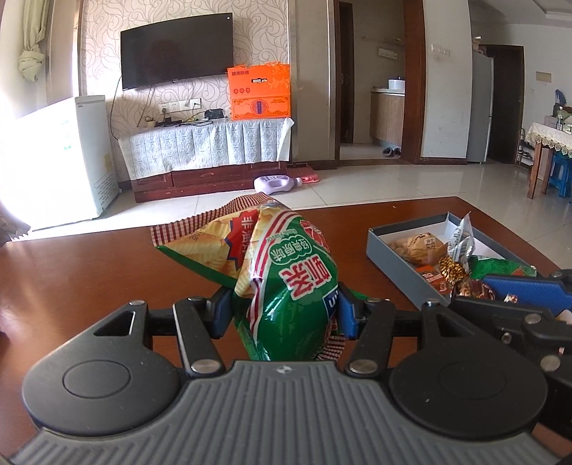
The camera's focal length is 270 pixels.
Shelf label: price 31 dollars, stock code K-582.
Query: Is the spot at pixel <279, 228> in excess of 22 centimeters from the lens? Return JSON.
Result: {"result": false}
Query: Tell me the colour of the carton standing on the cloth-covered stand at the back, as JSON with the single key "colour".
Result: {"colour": "orange"}
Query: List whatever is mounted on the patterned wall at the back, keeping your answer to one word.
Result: Television
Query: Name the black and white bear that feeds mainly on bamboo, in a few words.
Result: The giant panda
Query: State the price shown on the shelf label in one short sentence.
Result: The price is 31 dollars.
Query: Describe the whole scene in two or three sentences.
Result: A black gripper is at a shiny brown table in a home, with a mostly green, shiny snack packet between its fingers. A grey box of assorted packets sits to the right, and part of another black device shows at the right edge. Behind the table are a wall-mounted television, a cloth-covered stand and a white chest-like appliance.
